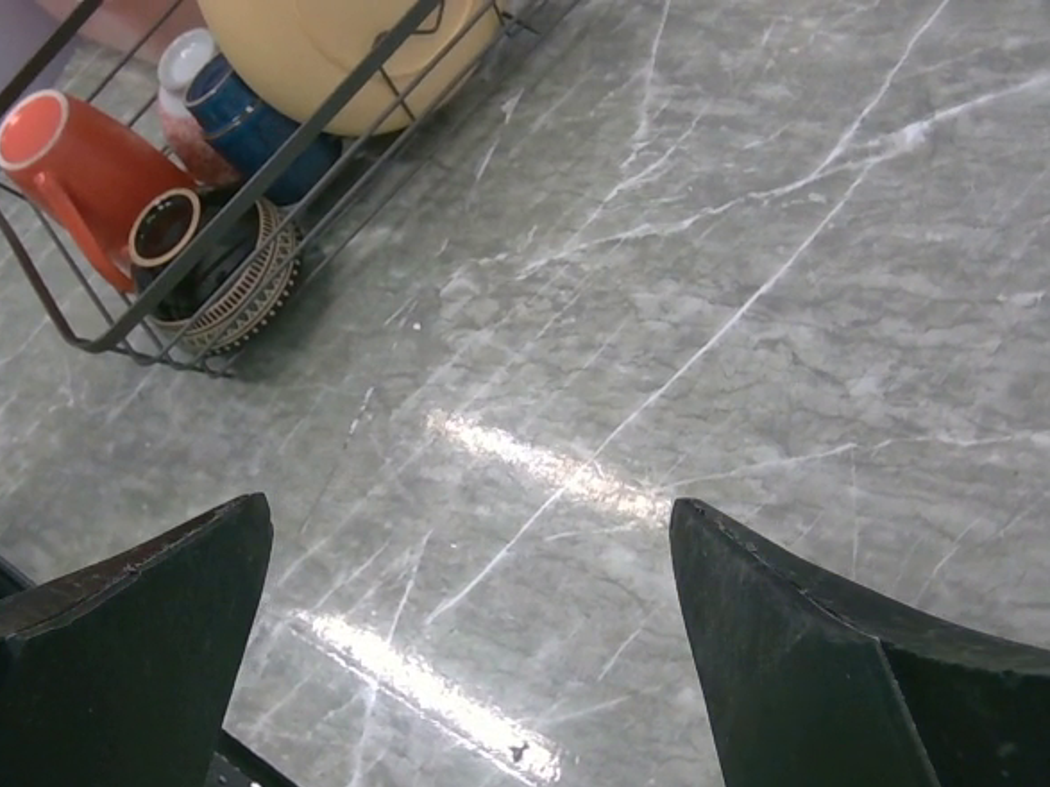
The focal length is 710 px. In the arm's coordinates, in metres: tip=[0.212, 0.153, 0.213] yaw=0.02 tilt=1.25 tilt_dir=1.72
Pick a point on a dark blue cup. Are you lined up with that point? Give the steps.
Dark blue cup: at (245, 129)
Going straight down, the gripper lands at: (646, 607)
Error right in the picture ≈ -0.193 m
Error up in the picture ≈ 0.267 m
Picture right, in the arm's axes = (cos(yaw), sin(yaw)) = (cos(0.02), sin(0.02)) = (1.000, 0.020)
Picture up, in the arm's axes = (-sin(yaw), cos(yaw)) = (-0.020, 1.000)
Move = error right * picture right + error up * picture up = -0.193 * (1.000, 0.020) + 0.267 * (-0.020, 1.000) = (-0.198, 0.263) m
Goal = tip + move = (0.212, 0.153) + (-0.198, 0.263) = (0.014, 0.416) m
Distance to move = sqrt((-0.198)^2 + 0.263^2) = 0.329 m
Lined up (within 0.02 m)? 0.329 >= 0.02, so no
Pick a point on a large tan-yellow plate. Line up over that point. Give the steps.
Large tan-yellow plate: at (292, 49)
Going straight down, the gripper lands at: (646, 607)
Error right in the picture ≈ -0.143 m
Error up in the picture ≈ 0.282 m
Picture right, in the arm's axes = (cos(yaw), sin(yaw)) = (cos(0.02), sin(0.02)) = (1.000, 0.020)
Picture up, in the arm's axes = (-sin(yaw), cos(yaw)) = (-0.020, 1.000)
Move = error right * picture right + error up * picture up = -0.143 * (1.000, 0.020) + 0.282 * (-0.020, 1.000) = (-0.149, 0.279) m
Goal = tip + move = (0.212, 0.153) + (-0.149, 0.279) = (0.063, 0.432) m
Distance to move = sqrt((-0.149)^2 + 0.279^2) = 0.316 m
Lined up before moving (within 0.02 m)? 0.316 >= 0.02, so no
